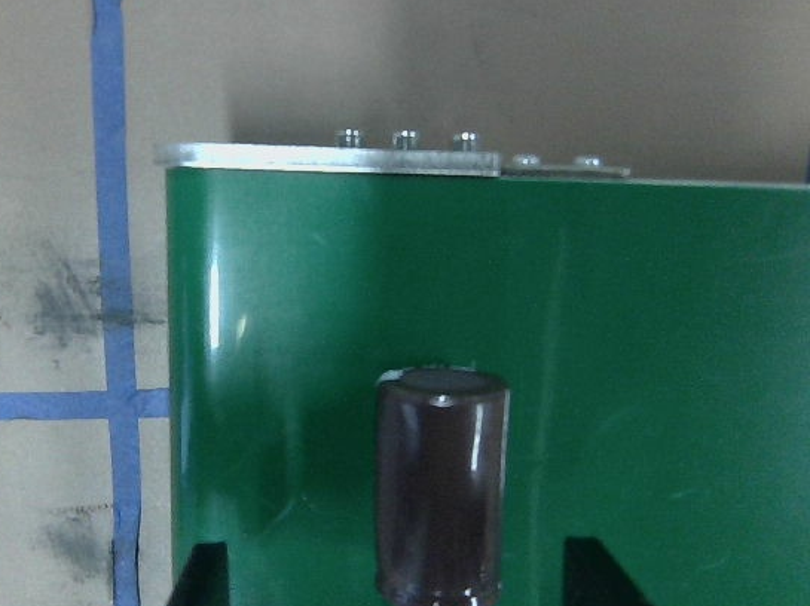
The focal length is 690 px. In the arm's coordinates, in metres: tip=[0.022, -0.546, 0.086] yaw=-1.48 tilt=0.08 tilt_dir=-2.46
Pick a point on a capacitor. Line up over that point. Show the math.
Capacitor: pixel (442, 493)
Where the gripper would land: (386, 544)
Offset right in the picture ≈ 0.013 m
Offset up in the picture ≈ 0.015 m
Picture right, in the arm's axes = (cos(yaw), sin(yaw)) = (cos(-1.48), sin(-1.48)) = (0.091, -0.996)
Picture up, in the arm's axes = (-sin(yaw), cos(yaw)) = (0.996, 0.091)
Move = offset right × picture right + offset up × picture up = 0.013 × (0.091, -0.996) + 0.015 × (0.996, 0.091) = (0.016, -0.012) m
Goal = tip + move = (0.022, -0.546) + (0.016, -0.012) = (0.038, -0.558) m
Distance to move = √(0.016² + (-0.012)²) = 0.02000 m
Lined up before moving (within 0.02 m)? 0.02000 ≥ 0.02, so no
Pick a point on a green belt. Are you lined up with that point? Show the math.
Green belt: pixel (660, 349)
Where the gripper would land: (386, 544)
Offset right in the picture ≈ 0.072 m
Offset up in the picture ≈ 0.046 m
Picture right, in the arm's axes = (cos(yaw), sin(yaw)) = (cos(-1.48), sin(-1.48)) = (0.091, -0.996)
Picture up, in the arm's axes = (-sin(yaw), cos(yaw)) = (0.996, 0.091)
Move = offset right × picture right + offset up × picture up = 0.072 × (0.091, -0.996) + 0.046 × (0.996, 0.091) = (0.052, -0.068) m
Goal = tip + move = (0.022, -0.546) + (0.052, -0.068) = (0.074, -0.614) m
Distance to move = √(0.052² + (-0.068)²) = 0.086 m
Lined up (within 0.02 m)? 0.086 ≥ 0.02, so no
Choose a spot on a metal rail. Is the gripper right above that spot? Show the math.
Metal rail: pixel (348, 155)
Where the gripper would land: (386, 544)
Offset right in the picture ≈ -0.008 m
Offset up in the picture ≈ 0.095 m
Picture right, in the arm's axes = (cos(yaw), sin(yaw)) = (cos(-1.48), sin(-1.48)) = (0.091, -0.996)
Picture up, in the arm's axes = (-sin(yaw), cos(yaw)) = (0.996, 0.091)
Move = offset right × picture right + offset up × picture up = -0.008 × (0.091, -0.996) + 0.095 × (0.996, 0.091) = (0.094, 0.017) m
Goal = tip + move = (0.022, -0.546) + (0.094, 0.017) = (0.116, -0.529) m
Distance to move = √(0.094² + 0.017²) = 0.096 m
Lined up (within 0.02 m)? 0.096 ≥ 0.02, so no
